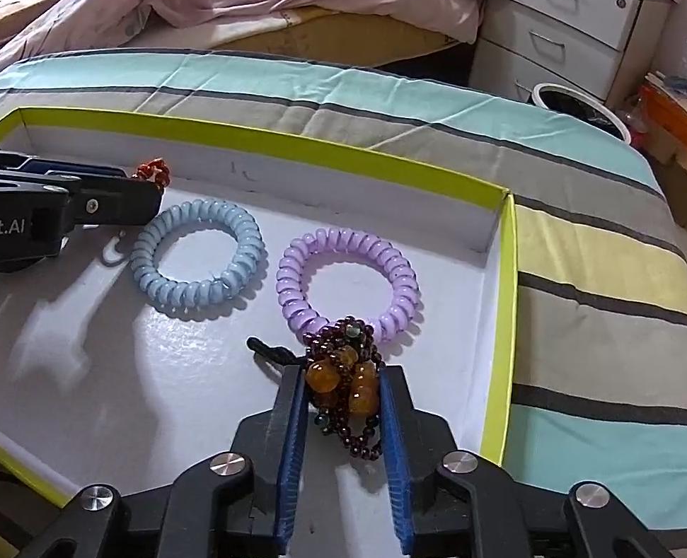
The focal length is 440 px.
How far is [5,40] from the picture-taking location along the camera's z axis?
1.711 ft

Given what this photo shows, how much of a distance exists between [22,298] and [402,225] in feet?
0.55

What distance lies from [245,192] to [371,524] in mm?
146

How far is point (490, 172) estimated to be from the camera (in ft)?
0.71

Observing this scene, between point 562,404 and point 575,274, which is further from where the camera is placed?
point 575,274

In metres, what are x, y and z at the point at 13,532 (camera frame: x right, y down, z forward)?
(-0.109, 0.085, 0.094)

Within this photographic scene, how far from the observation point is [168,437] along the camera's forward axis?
123 mm

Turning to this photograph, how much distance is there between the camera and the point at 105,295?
0.503ft

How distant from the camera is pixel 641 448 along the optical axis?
124mm

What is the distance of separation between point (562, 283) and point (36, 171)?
0.22 meters

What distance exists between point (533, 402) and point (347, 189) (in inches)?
4.39

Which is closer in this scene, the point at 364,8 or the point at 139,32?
the point at 139,32

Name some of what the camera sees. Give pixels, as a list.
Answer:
- purple coil band (347, 280)
- blue coil band (199, 259)
- garnet bead string (350, 378)

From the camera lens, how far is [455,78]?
1.17 metres

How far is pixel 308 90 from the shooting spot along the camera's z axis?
10.10 inches

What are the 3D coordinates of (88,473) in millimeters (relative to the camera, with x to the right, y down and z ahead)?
(-81, 62, 112)

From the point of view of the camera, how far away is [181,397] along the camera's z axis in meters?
0.13

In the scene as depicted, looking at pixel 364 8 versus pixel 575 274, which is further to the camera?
pixel 364 8
